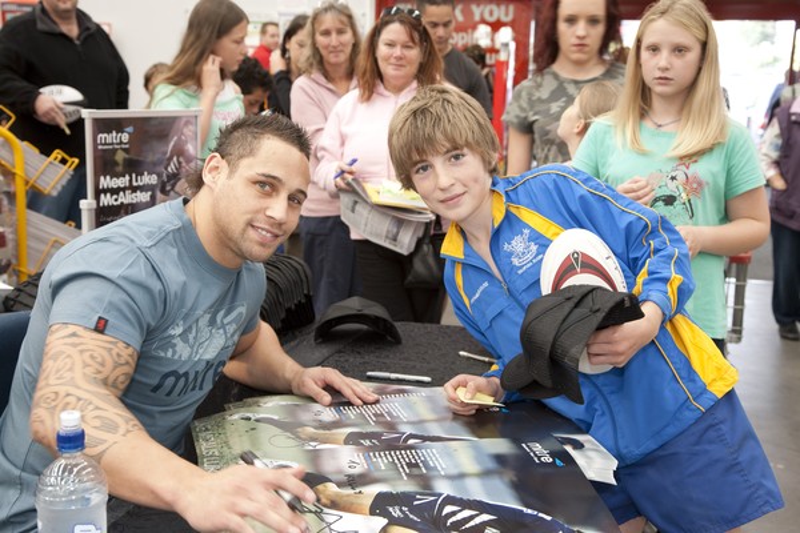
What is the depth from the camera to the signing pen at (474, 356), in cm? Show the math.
Edges: (457, 352), (495, 362)
Physical size across the line of sight ≈ 8.8 cm
Size in pixels = √((495 - 457)² + (362 - 352)²) = 39 px
Focal length ≈ 830 px
Depth = focal length · physical size / size in pixels = 830 · 8.8 / 39 = 187.3 cm
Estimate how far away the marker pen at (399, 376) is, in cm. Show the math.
Edges: (365, 374), (432, 380)
Physical size across the line of sight ≈ 13.7 cm
Size in pixels = √((432 - 365)² + (380 - 374)²) = 67 px
Depth = focal length · physical size / size in pixels = 830 · 13.7 / 67 = 169.7 cm
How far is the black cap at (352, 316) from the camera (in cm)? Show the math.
Edges: (314, 333), (400, 335)
Physical size across the line of sight ≈ 20.7 cm
Size in pixels = √((400 - 314)² + (335 - 333)²) = 86 px
Depth = focal length · physical size / size in pixels = 830 · 20.7 / 86 = 199.8 cm
